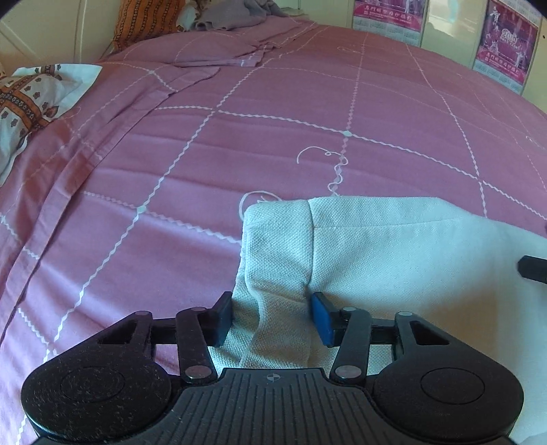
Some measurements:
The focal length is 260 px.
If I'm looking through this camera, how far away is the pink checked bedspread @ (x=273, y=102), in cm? Roughly 27.4 cm.
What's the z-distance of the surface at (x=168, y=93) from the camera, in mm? 301 mm or so.
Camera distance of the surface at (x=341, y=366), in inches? That's 2.5 in.
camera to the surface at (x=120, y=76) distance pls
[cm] 27.9 cm.
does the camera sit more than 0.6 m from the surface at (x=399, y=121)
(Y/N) N
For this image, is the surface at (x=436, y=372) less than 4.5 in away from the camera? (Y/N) Y
